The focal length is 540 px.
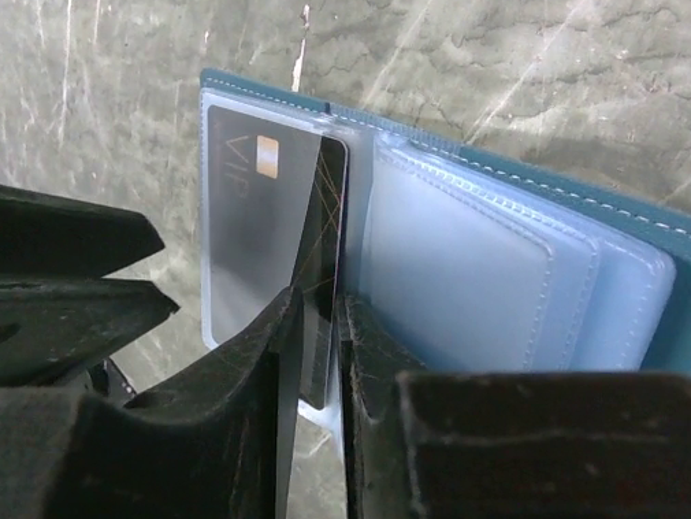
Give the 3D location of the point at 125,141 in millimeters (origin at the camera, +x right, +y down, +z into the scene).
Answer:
(-101, -54, 242)

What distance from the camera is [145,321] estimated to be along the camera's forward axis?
0.150 metres

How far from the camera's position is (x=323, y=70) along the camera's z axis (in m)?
0.143

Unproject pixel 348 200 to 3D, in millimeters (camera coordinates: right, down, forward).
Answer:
(1, -15, 135)

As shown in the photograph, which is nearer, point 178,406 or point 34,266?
point 178,406

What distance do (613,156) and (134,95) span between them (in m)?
0.195

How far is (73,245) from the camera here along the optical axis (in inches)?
5.81

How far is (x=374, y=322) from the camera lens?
0.119m

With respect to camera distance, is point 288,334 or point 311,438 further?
point 311,438

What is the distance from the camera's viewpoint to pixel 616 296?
9.3 cm

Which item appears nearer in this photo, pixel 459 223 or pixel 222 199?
pixel 459 223

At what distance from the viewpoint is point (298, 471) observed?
203mm

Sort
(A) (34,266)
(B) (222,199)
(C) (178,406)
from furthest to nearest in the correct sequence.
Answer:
(B) (222,199)
(A) (34,266)
(C) (178,406)

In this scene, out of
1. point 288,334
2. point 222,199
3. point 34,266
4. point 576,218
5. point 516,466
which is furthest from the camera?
point 222,199

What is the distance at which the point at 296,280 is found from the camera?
0.514 ft

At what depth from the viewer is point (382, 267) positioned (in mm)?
133

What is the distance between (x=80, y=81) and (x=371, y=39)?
19.6cm

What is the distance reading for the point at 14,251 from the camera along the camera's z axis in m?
0.140

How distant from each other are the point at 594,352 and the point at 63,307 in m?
0.121

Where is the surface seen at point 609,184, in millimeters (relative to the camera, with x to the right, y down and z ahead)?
(49, -14, 99)

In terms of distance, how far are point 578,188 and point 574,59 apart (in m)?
0.024

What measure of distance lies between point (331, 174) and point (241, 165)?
1.54 inches

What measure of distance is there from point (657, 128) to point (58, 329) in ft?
0.463
